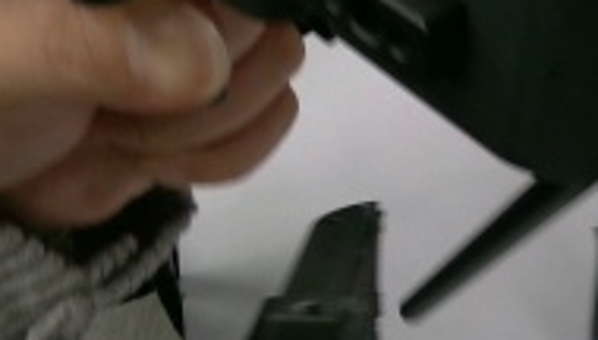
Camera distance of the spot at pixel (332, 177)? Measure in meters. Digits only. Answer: 0.330
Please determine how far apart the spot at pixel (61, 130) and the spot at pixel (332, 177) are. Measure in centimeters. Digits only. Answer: 19.8
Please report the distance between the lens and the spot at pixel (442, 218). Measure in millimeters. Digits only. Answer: 268
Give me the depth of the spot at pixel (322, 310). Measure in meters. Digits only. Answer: 0.095
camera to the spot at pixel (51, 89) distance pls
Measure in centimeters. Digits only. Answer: 10.8
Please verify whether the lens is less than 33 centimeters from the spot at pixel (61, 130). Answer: Yes.
